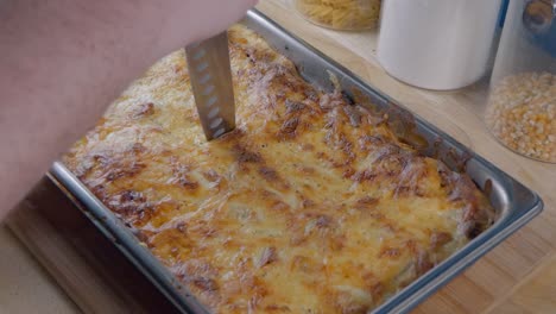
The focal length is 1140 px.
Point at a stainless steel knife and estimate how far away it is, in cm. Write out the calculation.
Location: (213, 85)
Opposite edges: (207, 39), (219, 136)
Span in the image = sqrt((219 - 207)^2 + (136 - 39)^2) = 98 px
Real span ≈ 9.5 cm
Depth = focal length * real span / span in the image = 1140 * 9.5 / 98 = 110.5 cm
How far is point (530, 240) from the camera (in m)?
1.100
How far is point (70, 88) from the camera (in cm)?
78.1
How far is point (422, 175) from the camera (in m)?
1.074
